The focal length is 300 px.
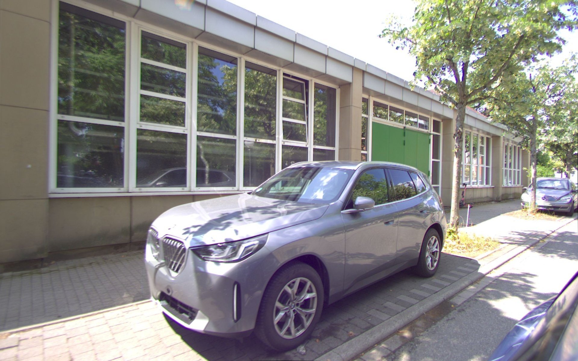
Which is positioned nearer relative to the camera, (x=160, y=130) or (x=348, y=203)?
(x=348, y=203)

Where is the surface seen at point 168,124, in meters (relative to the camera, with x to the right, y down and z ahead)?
(-2.34, -1.00, 5.97)

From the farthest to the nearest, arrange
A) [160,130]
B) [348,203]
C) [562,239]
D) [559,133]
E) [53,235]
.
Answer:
[559,133], [562,239], [160,130], [53,235], [348,203]

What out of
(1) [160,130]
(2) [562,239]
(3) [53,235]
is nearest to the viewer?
(3) [53,235]

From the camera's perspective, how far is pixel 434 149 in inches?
532

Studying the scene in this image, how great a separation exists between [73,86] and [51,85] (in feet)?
1.58

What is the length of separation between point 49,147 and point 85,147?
61 centimetres

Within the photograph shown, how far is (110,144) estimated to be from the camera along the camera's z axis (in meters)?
5.36

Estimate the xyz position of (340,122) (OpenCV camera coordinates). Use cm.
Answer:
(173, -162, 923)

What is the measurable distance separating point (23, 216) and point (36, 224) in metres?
0.19

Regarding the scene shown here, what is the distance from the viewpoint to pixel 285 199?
3479 millimetres

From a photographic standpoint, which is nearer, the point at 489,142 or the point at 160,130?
the point at 160,130

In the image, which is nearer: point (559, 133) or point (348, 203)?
point (348, 203)

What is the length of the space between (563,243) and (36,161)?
10625 mm

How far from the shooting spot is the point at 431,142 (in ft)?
44.3

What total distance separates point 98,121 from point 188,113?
5.42 ft

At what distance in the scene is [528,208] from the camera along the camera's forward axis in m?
12.4

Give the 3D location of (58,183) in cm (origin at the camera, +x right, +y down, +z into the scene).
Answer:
(-376, 11, 496)

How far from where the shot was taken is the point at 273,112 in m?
7.73

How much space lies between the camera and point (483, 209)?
1385 cm

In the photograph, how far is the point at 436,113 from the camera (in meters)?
13.3

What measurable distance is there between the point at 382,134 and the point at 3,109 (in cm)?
1003

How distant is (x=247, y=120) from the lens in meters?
7.34
